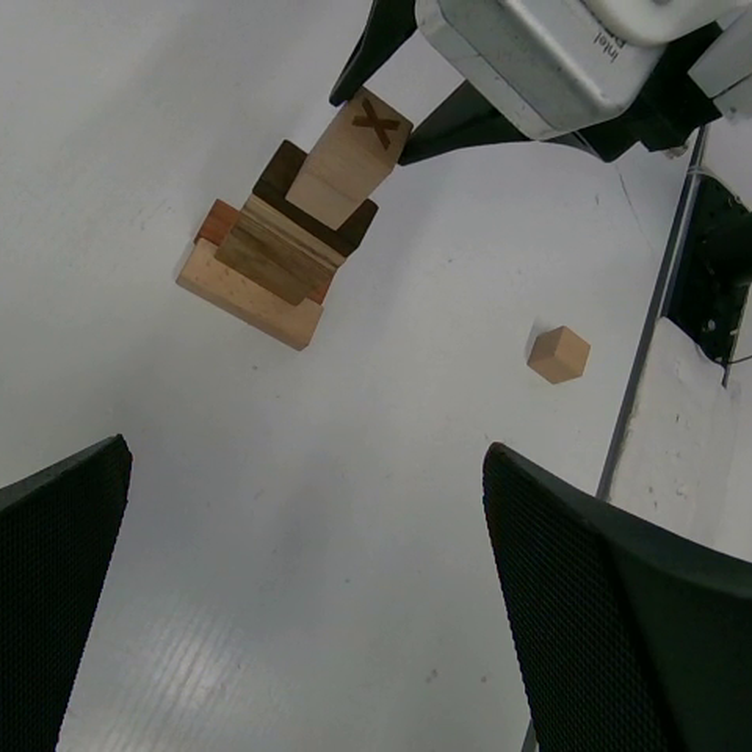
The width of the light-tan wood block near 560,353 is 0.04 metres.
